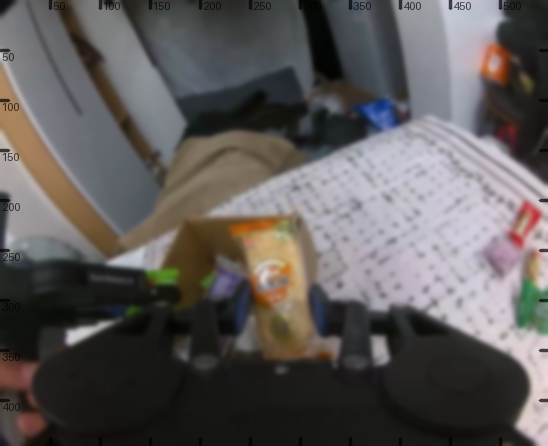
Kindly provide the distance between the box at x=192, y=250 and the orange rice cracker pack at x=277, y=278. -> 21.4 cm
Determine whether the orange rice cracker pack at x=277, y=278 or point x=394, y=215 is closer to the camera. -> The orange rice cracker pack at x=277, y=278
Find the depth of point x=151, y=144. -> 160.5 cm
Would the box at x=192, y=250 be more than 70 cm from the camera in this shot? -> Nope
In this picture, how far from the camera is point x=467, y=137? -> 36.0 cm
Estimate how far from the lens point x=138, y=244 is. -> 64.1 cm
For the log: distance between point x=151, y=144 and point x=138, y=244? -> 126.6 cm
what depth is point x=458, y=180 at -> 32.2 cm
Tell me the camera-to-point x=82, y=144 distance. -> 79.9 cm
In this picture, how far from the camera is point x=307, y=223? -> 37.8 cm
